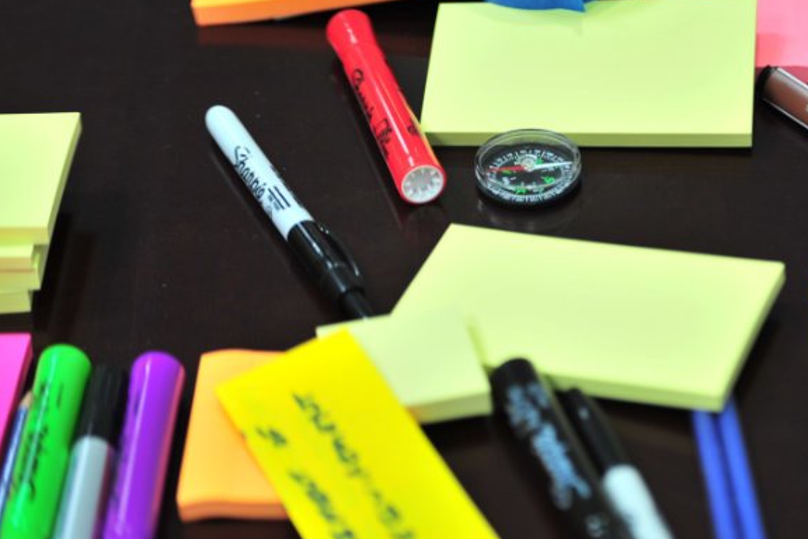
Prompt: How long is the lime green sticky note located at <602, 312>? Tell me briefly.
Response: About 12.3 cm, I think.

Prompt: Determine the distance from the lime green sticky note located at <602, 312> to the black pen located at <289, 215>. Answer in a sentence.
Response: That's roughly 13.6 cm.

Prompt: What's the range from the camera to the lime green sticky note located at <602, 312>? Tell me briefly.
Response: Around 83.1 cm.

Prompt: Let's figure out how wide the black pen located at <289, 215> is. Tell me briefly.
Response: Around 1.3 cm, I'd say.

